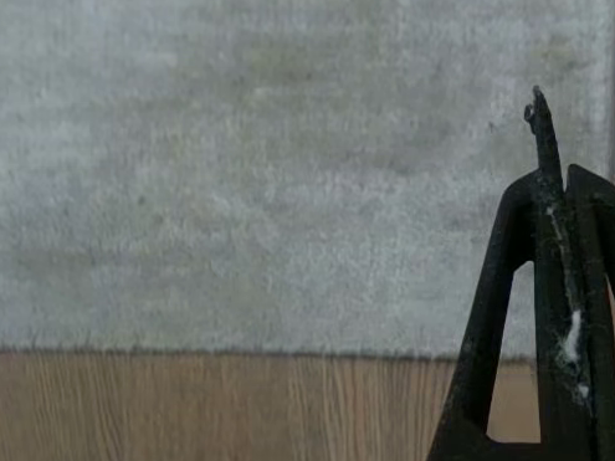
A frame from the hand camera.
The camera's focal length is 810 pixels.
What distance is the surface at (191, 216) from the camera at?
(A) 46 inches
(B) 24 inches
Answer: (B)
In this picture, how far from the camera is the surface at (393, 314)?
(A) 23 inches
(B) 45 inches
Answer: (A)
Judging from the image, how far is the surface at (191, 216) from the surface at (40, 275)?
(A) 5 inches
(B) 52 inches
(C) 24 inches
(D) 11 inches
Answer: (A)
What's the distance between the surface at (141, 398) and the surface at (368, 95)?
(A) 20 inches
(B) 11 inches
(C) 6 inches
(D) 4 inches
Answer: (B)
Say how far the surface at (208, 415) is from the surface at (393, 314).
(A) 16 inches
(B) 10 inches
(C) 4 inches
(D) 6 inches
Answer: (D)
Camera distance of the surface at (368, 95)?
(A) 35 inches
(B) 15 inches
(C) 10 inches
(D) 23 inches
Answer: (D)
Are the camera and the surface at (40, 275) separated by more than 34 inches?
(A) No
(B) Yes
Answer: (A)
